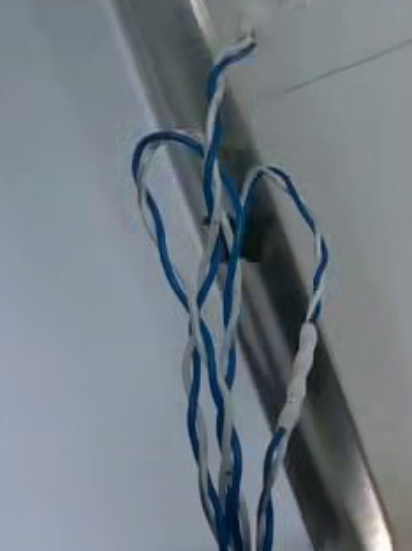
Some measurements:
From where this photo was taken, how far away is pixel column 286, row 484? Round it.

9 in

Depth estimate for pixel column 360, row 405, please. Round it.

9 in

What is the distance between the camera and pixel column 249, row 73? Round it.

9 in

What's the range from the camera to pixel column 301, row 99? Round it.

9 in

